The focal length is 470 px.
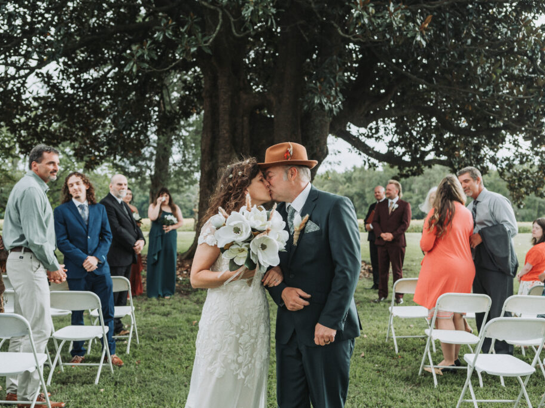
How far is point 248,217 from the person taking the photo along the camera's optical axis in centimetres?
276

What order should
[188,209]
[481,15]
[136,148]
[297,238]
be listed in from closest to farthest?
[297,238], [481,15], [136,148], [188,209]

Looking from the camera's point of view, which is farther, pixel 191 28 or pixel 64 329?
pixel 191 28

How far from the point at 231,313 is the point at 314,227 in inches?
34.0

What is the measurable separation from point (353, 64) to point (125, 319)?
7.81m

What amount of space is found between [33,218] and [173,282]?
594 centimetres

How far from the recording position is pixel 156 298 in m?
9.86

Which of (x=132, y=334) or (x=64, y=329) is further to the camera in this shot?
(x=132, y=334)

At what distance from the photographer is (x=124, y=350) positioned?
20.8 feet

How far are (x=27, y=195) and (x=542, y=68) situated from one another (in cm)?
910

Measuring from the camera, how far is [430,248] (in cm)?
536

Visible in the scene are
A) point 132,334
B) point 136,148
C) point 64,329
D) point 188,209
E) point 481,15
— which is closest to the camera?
point 64,329

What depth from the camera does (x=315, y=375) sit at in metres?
2.94

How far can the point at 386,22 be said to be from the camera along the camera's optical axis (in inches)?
296

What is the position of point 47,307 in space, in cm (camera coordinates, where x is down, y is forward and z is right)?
(99, 456, -215)

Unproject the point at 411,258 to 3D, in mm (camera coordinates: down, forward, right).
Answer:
(2182, 18932, 5588)

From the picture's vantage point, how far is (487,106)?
10836 mm

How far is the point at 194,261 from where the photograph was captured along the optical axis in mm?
3267

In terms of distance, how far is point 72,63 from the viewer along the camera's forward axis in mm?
12229

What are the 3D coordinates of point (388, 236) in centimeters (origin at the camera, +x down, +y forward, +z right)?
(69, 985, 242)

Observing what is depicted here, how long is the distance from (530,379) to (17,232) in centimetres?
566

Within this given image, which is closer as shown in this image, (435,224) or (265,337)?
(265,337)

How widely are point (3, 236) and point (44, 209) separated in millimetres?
436
